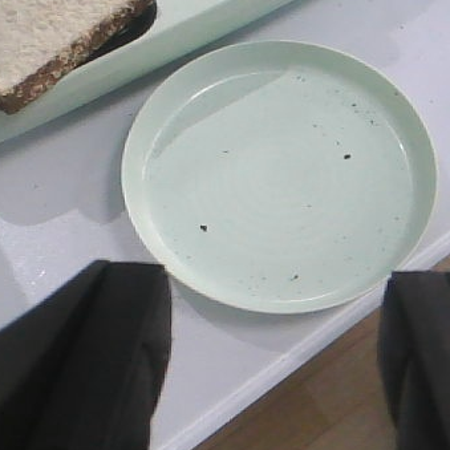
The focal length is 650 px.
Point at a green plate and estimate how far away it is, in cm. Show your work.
Pixel: (278, 174)
Endpoints: (122, 177), (436, 177)
Span in pixels = 436 - 122 = 314 px
Actual span: about 18.4 cm
Distance from the camera = focal length * actual span / span in pixels = 650 * 18.4 / 314 = 38.1 cm
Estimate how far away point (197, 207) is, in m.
0.383
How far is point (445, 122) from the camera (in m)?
0.426
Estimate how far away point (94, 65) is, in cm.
37.0
